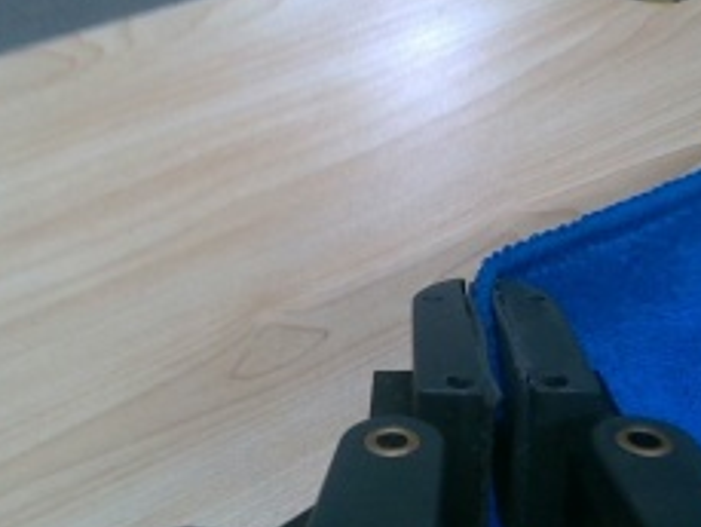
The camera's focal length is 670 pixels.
1. Would you say point (x=81, y=41) lies more than 29 inches from where the camera is? True or false?
false
2. Of point (x=68, y=75) and point (x=228, y=206), is the latter farther from the camera? True or false?
false
3. Distance of point (x=693, y=292) from camera < 4 inches? True or false?
false
4. Report the depth value at point (x=130, y=62). Answer in inches.
about 11.4 inches
